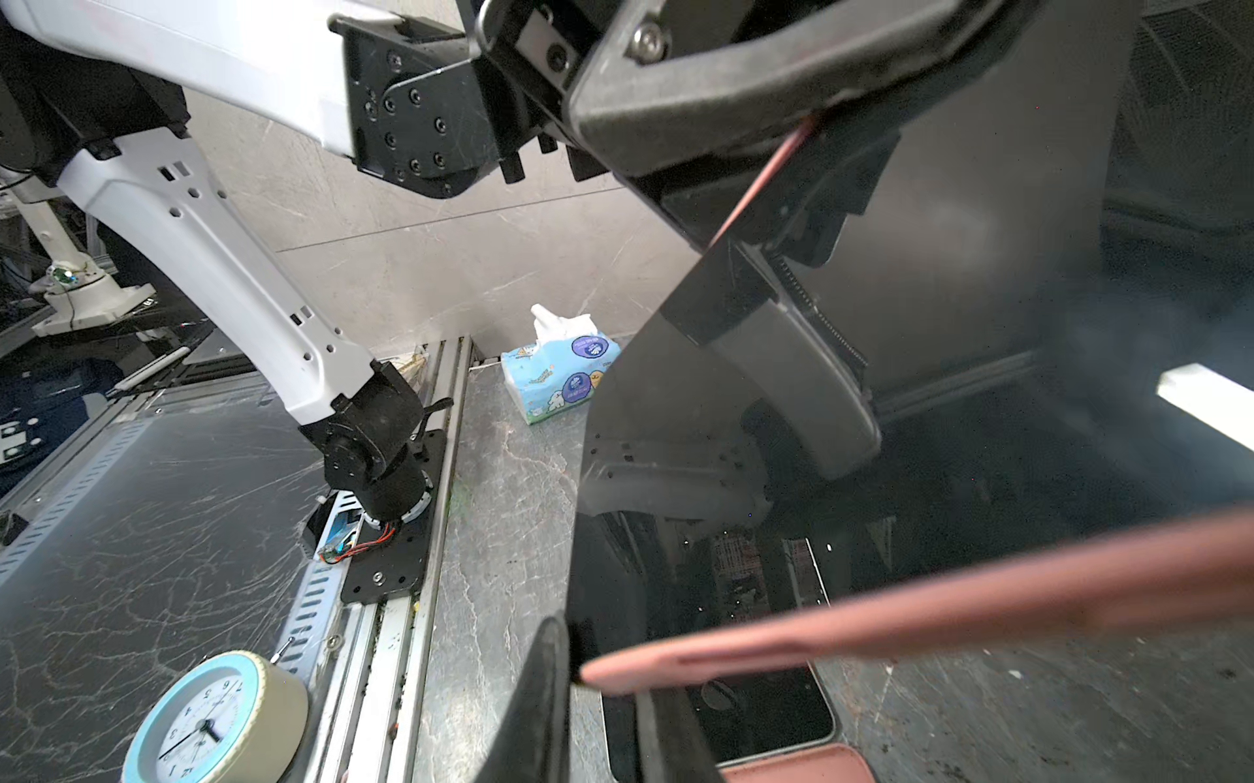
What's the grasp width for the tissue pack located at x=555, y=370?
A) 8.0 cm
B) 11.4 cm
A
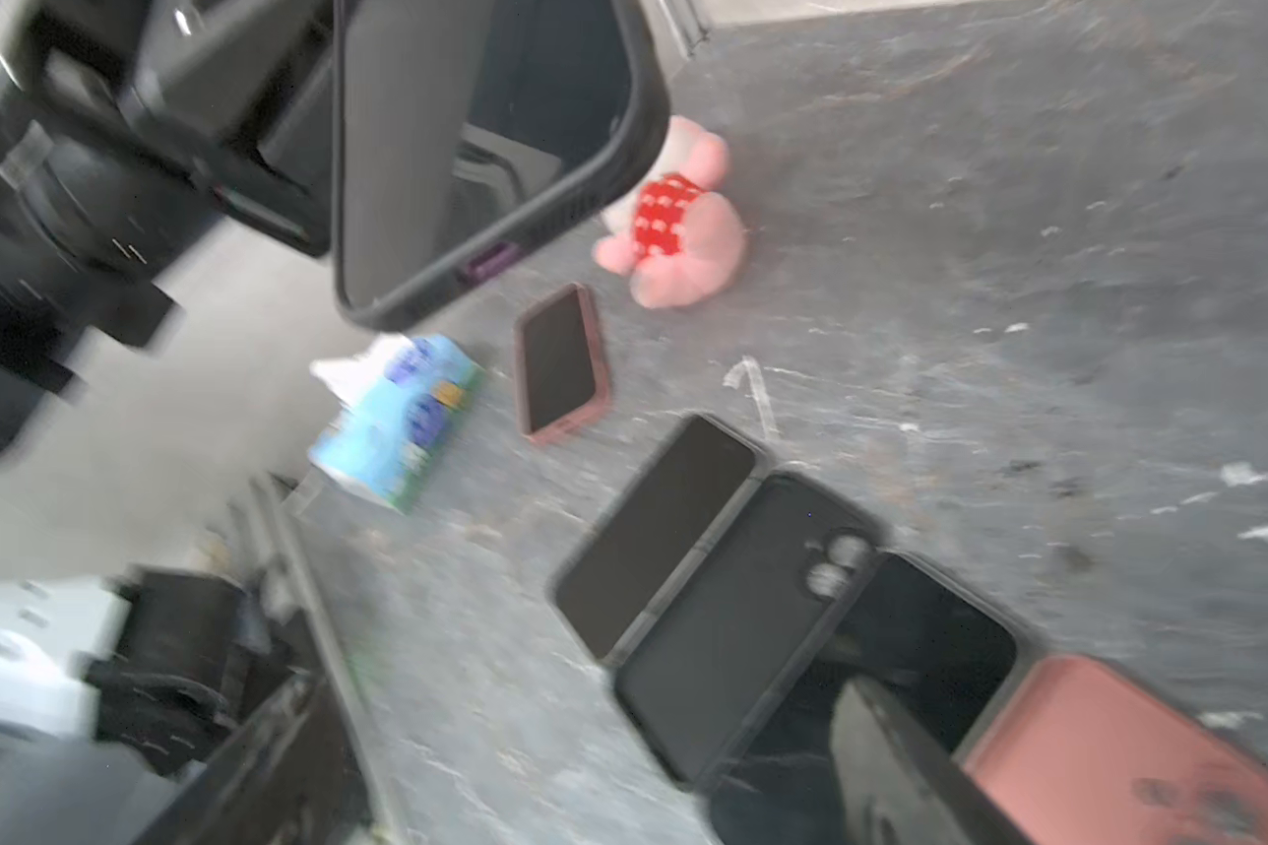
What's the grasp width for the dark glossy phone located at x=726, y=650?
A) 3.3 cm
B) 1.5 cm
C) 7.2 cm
C
